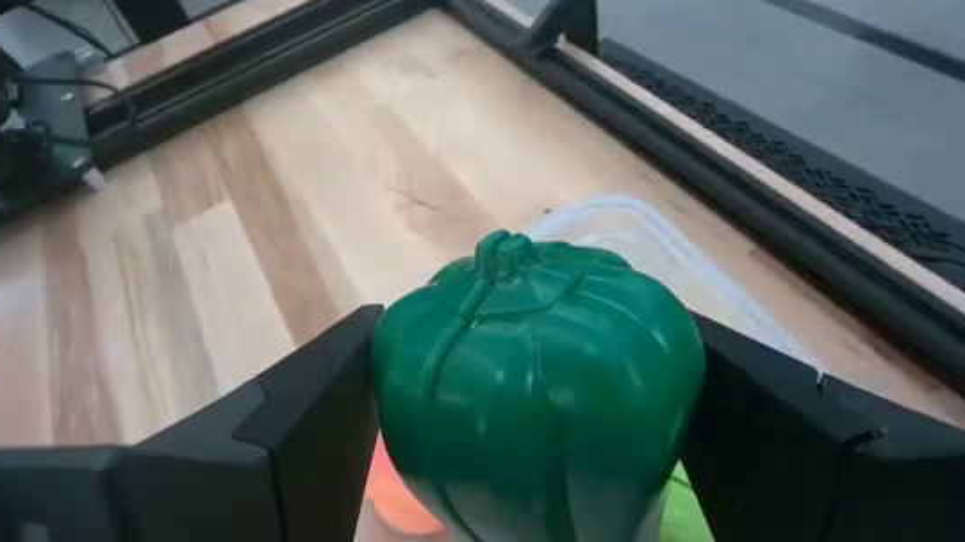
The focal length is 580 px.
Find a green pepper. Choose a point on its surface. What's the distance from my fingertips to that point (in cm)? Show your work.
Where the fingertips would meet: at (517, 322), depth ≈ 10.9 cm
Green pepper: at (536, 380), depth ≈ 7.1 cm
Ahead = object depth - fingertip depth = 7.1 - 10.9 = -3.8 cm
Right of the fingertips ≈ -0.1 cm
Down from the fingertips ≈ 0.1 cm
Total distance = sqrt(ahead^2 + right^2 + down^2) = sqrt((-3.8)^2 + (-0.1)^2 + 0.1^2) = 3.8 cm
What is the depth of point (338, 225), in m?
0.363
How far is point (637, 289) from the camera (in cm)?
8.1
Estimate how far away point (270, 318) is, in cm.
32.6
